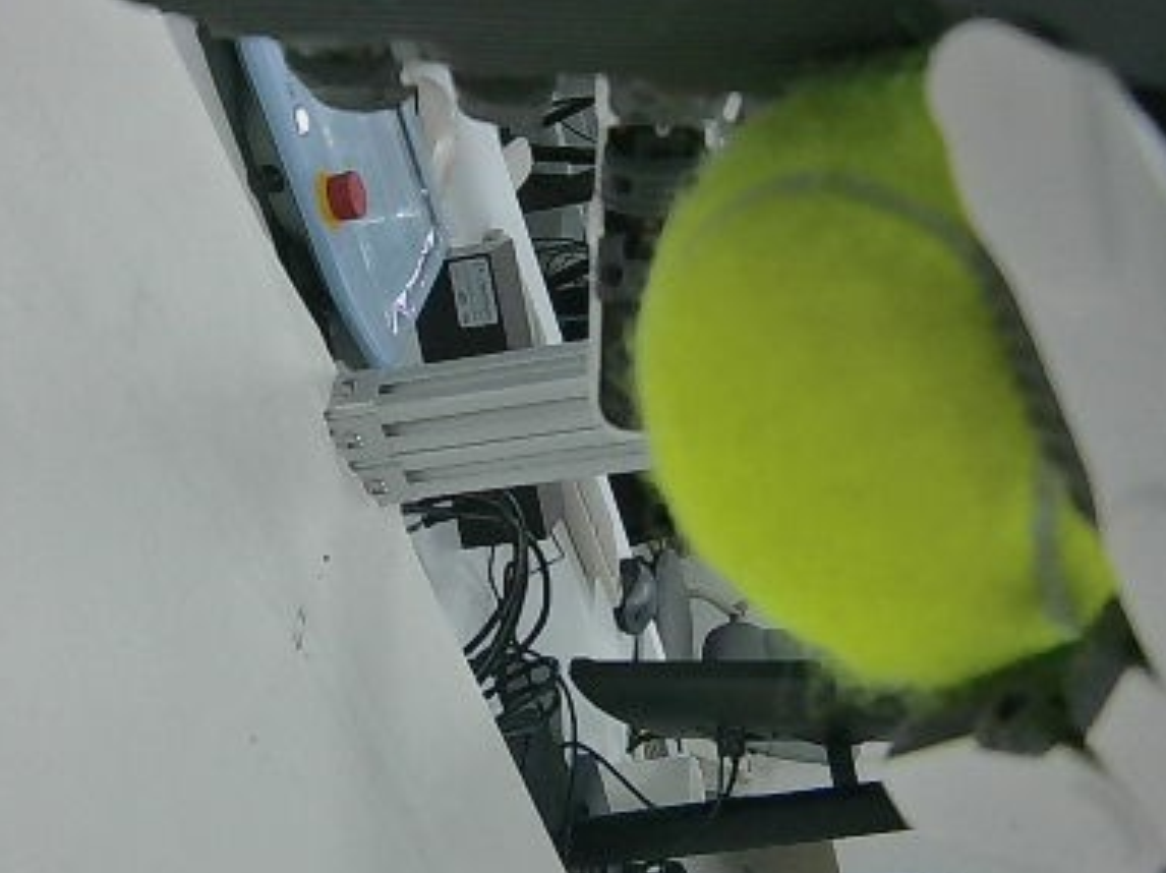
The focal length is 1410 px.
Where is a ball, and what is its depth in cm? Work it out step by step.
Location: (853, 465)
Edges: (737, 136), (945, 687)
Size in the image = sqrt((945 - 737)^2 + (687 - 136)^2) = 589 px
Actual size ≈ 4.9 cm
Depth = focal length * actual size / size in the image = 1410 * 4.9 / 589 = 11.7 cm
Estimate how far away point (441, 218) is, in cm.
105.1
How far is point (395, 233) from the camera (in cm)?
94.7
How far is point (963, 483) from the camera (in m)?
0.11
